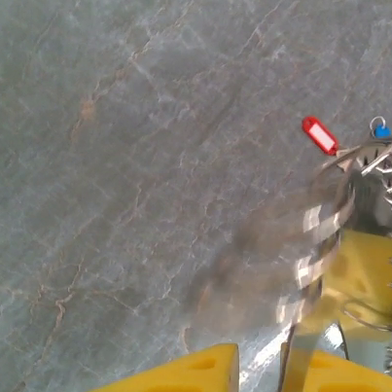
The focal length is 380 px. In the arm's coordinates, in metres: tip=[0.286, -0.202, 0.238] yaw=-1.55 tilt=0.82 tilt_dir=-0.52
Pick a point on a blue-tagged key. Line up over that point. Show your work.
Blue-tagged key: at (380, 132)
Spot straight below the gripper: (120, 326)
Offset right in the picture ≈ 0.273 m
Offset up in the picture ≈ 0.208 m
Picture right, in the arm's axes = (cos(yaw), sin(yaw)) = (cos(-1.55), sin(-1.55)) = (0.021, -1.000)
Picture up, in the arm's axes = (-sin(yaw), cos(yaw)) = (1.000, 0.021)
Move = offset right × picture right + offset up × picture up = 0.273 × (0.021, -1.000) + 0.208 × (1.000, 0.021) = (0.214, -0.269) m
New position = tip + move = (0.286, -0.202) + (0.214, -0.269) = (0.500, -0.471) m
Length of the move = √(0.214² + (-0.269)²) = 0.344 m
Already lined up (within 0.02 m)? 0.344 ≥ 0.02, so no
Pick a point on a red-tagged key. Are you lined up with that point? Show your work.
Red-tagged key: at (320, 135)
Spot straight below the gripper: (120, 326)
Offset right in the picture ≈ 0.189 m
Offset up in the picture ≈ 0.189 m
Picture right, in the arm's axes = (cos(yaw), sin(yaw)) = (cos(-1.55), sin(-1.55)) = (0.021, -1.000)
Picture up, in the arm's axes = (-sin(yaw), cos(yaw)) = (1.000, 0.021)
Move = offset right × picture right + offset up × picture up = 0.189 × (0.021, -1.000) + 0.189 × (1.000, 0.021) = (0.193, -0.185) m
New position = tip + move = (0.286, -0.202) + (0.193, -0.185) = (0.479, -0.387) m
Length of the move = √(0.193² + (-0.185)²) = 0.267 m
Lined up (within 0.02 m)? 0.267 ≥ 0.02, so no
